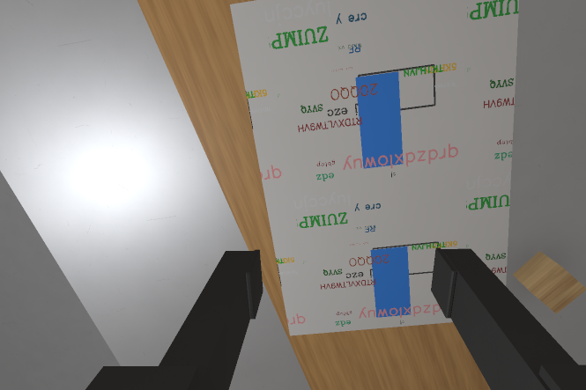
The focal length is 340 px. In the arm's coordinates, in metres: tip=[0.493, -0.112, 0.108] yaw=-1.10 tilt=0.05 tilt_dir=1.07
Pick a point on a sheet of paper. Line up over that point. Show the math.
Sheet of paper: pixel (379, 148)
Spot straight below the gripper: (338, 183)
Offset right in the picture ≈ 0.034 m
Offset up in the picture ≈ 0.030 m
Picture right, in the arm's axes = (cos(yaw), sin(yaw)) = (cos(-1.10), sin(-1.10)) = (0.454, -0.891)
Picture up, in the arm's axes = (-sin(yaw), cos(yaw)) = (0.891, 0.454)
Move = offset right * picture right + offset up * picture up = 0.034 * (0.454, -0.891) + 0.030 * (0.891, 0.454) = (0.042, -0.017) m
Target = tip + move = (0.493, -0.112) + (0.042, -0.017) = (0.535, -0.129) m
Length of the move = sqrt(0.042^2 + (-0.017)^2) = 0.045 m
Lined up before the move (within 0.02 m)? 0.045 >= 0.02, so no
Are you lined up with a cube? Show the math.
Cube: pixel (549, 282)
Spot straight below the gripper: (338, 183)
Offset right in the picture ≈ 0.173 m
Offset up in the picture ≈ -0.078 m
Picture right, in the arm's axes = (cos(yaw), sin(yaw)) = (cos(-1.10), sin(-1.10)) = (0.454, -0.891)
Picture up, in the arm's axes = (-sin(yaw), cos(yaw)) = (0.891, 0.454)
Move = offset right * picture right + offset up * picture up = 0.173 * (0.454, -0.891) + (-0.078) * (0.891, 0.454) = (0.009, -0.190) m
Target = tip + move = (0.493, -0.112) + (0.009, -0.190) = (0.502, -0.302) m
Length of the move = sqrt(0.009^2 + (-0.190)^2) = 0.190 m
Lined up (within 0.02 m)? 0.190 >= 0.02, so no
